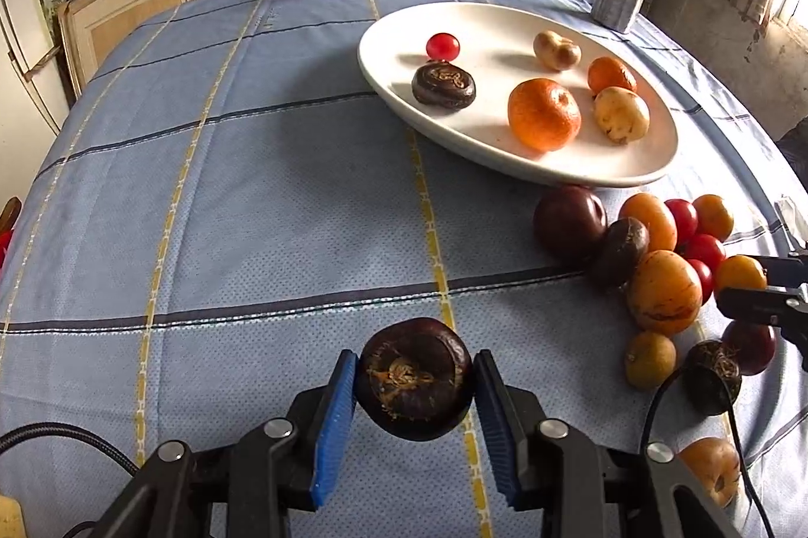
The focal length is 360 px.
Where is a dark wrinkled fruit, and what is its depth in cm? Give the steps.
Pixel: (414, 368)
Edges: (356, 379), (470, 379)
Apparent size = 470 - 356 = 114 px
Physical size ≈ 3.6 cm
Depth = focal length * physical size / apparent size = 360 * 3.6 / 114 = 11.4 cm
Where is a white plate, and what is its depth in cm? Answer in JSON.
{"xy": [493, 35], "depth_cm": 29.9}
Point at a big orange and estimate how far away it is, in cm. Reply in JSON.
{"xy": [542, 109], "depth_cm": 18.5}
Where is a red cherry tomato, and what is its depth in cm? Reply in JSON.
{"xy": [687, 219], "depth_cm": 18.1}
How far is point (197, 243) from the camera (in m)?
0.182
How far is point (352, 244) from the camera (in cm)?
18.7
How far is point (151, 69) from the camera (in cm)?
28.2
